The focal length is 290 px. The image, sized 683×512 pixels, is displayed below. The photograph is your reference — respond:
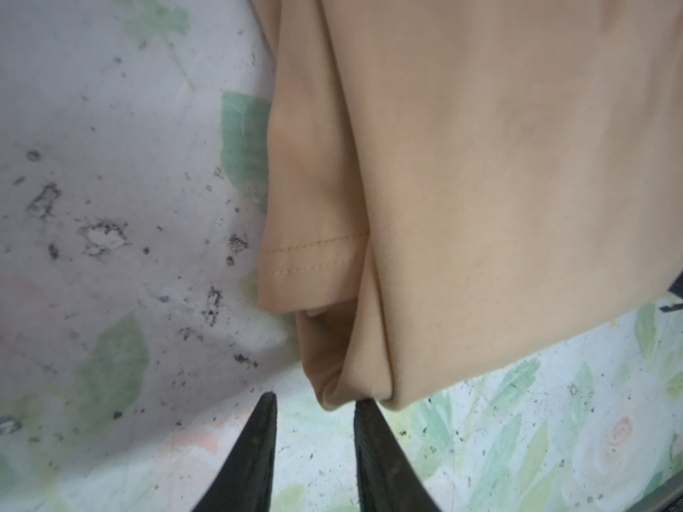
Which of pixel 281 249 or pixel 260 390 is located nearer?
pixel 281 249

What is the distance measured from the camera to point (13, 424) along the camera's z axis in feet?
0.25

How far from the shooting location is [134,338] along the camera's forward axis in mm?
85

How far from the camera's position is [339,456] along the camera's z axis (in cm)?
12.8

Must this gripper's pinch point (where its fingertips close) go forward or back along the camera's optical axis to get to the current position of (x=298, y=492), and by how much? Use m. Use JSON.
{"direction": "forward", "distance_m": 0.027}

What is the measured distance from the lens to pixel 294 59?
2.94 inches

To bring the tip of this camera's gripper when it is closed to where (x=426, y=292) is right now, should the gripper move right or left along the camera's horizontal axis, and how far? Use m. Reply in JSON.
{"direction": "right", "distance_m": 0.032}

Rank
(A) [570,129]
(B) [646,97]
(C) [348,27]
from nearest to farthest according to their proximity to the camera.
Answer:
(C) [348,27]
(A) [570,129]
(B) [646,97]

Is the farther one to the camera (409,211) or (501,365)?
(501,365)

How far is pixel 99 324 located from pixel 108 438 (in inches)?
1.41

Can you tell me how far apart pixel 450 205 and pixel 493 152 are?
0.067 ft

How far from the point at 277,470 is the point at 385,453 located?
0.07 meters

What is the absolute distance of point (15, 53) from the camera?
0.06 m

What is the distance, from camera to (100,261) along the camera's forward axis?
0.08 metres

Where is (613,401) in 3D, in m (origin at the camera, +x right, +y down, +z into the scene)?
(0.195, 0.098, 0.230)

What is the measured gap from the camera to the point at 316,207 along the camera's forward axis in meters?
0.08

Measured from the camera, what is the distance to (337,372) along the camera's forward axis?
9.3 cm

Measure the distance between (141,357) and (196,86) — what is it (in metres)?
0.08

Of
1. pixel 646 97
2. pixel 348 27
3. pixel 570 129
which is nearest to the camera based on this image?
pixel 348 27

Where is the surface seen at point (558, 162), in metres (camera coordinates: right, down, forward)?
(0.068, -0.028, 0.097)

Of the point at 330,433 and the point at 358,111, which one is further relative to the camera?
the point at 330,433

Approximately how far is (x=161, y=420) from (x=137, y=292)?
42mm

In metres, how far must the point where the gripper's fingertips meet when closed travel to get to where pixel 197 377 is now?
0.04

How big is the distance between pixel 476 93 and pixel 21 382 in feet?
0.49

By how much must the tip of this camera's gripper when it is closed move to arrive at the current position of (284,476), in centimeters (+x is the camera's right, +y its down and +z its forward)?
(-1.5, 3.5, 2.3)

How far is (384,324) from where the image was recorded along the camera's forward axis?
80mm

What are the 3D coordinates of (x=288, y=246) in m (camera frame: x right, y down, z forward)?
(-0.015, -0.003, 0.080)
